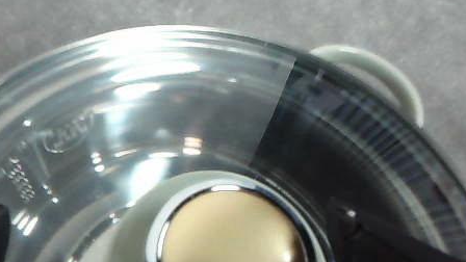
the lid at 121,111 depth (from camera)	23.2 cm
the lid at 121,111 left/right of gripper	left
